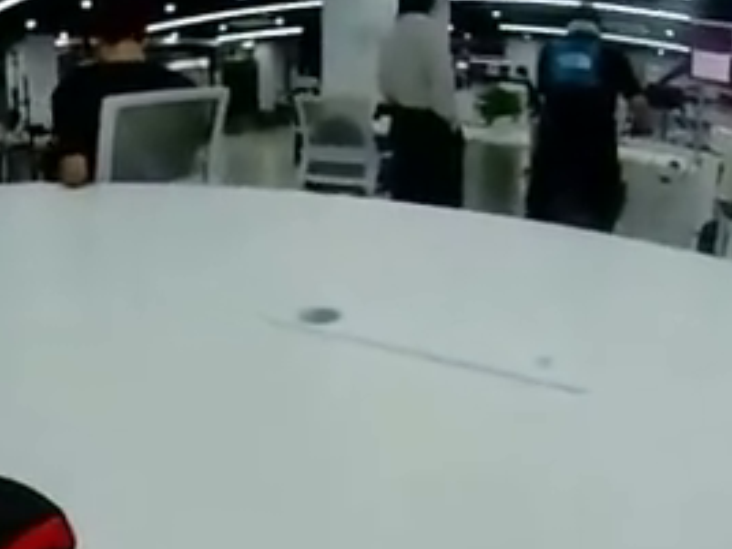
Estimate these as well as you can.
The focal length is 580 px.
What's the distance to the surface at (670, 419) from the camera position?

around 39.4 cm

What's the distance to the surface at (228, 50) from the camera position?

around 529.3 cm

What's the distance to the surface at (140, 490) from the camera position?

around 30.2 cm

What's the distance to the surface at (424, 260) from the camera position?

around 76.3 cm

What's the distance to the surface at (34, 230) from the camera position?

around 100.1 cm

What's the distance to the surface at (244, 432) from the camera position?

around 36.5 cm

